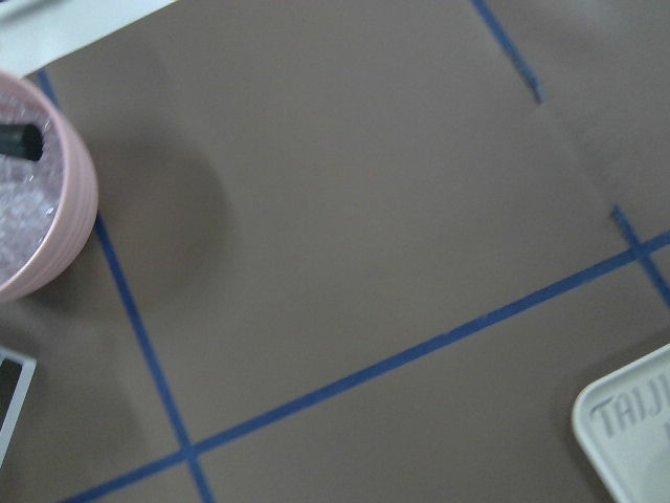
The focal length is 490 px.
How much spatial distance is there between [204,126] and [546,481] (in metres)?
0.408

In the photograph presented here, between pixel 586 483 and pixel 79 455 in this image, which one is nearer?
pixel 586 483

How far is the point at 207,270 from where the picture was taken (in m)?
0.422

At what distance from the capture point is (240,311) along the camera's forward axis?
0.413 metres

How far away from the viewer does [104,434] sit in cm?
41.0

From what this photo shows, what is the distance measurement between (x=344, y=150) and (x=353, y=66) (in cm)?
7.9

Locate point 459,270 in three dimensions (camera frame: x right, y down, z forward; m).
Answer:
(0.101, 0.013, 0.398)

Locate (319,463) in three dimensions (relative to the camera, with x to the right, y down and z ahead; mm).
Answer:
(-12, 166, 387)

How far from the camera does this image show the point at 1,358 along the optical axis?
16.60 inches

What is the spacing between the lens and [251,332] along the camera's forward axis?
409mm

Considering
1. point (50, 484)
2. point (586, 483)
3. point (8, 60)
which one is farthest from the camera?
point (8, 60)

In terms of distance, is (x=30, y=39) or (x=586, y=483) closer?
(x=586, y=483)

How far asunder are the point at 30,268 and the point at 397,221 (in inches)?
11.06

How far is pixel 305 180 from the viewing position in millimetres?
425

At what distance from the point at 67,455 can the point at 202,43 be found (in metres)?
0.385

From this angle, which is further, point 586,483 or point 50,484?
point 50,484

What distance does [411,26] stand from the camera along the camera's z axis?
43.6cm

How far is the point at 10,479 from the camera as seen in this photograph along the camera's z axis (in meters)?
0.413

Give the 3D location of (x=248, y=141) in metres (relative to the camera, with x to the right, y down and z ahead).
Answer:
(-0.078, -0.101, 0.437)

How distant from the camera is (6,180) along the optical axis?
16.14 inches

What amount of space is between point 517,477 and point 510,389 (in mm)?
65

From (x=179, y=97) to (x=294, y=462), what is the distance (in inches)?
13.25

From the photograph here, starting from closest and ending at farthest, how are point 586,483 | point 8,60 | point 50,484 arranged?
1. point 586,483
2. point 50,484
3. point 8,60
